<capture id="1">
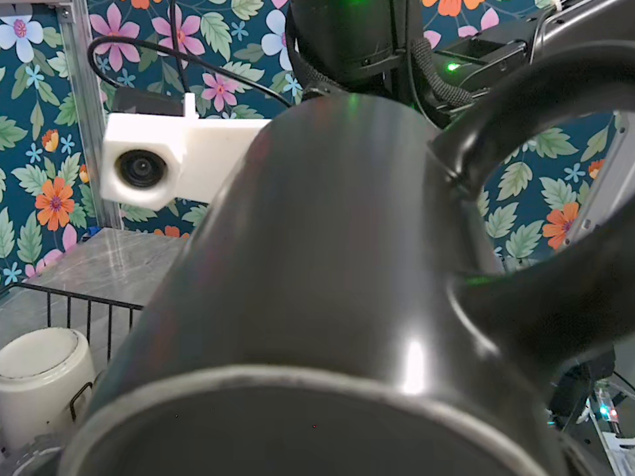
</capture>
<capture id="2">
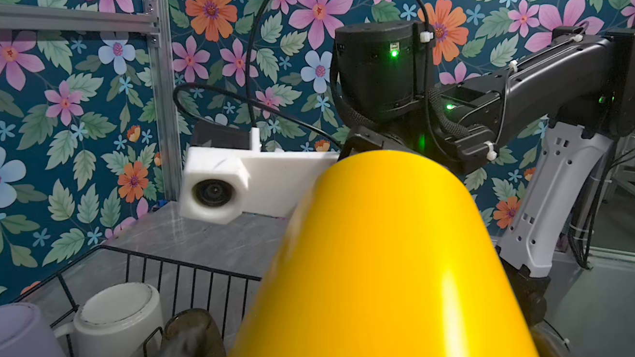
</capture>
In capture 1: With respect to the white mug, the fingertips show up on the right side of the frame.
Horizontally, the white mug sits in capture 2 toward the left.
